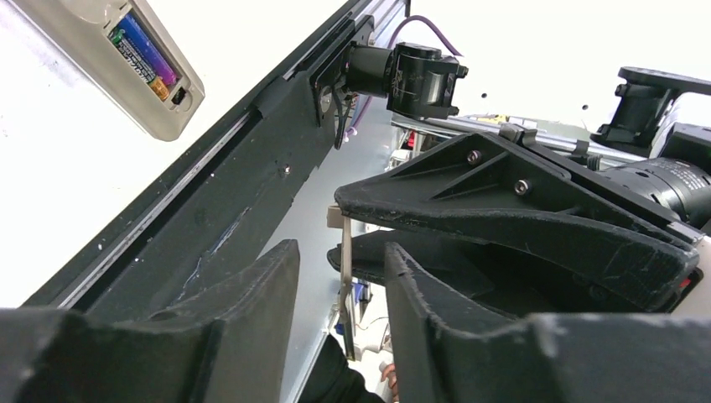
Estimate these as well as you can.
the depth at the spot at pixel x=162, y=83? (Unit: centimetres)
~20.4 centimetres
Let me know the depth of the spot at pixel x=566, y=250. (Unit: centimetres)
~13.0 centimetres
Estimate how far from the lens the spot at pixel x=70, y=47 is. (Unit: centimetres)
~16.1 centimetres
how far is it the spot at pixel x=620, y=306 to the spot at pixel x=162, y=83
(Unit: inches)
~9.7 inches
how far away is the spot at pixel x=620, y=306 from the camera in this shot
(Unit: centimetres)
~13.6 centimetres
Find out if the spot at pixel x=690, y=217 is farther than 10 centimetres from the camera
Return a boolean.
true
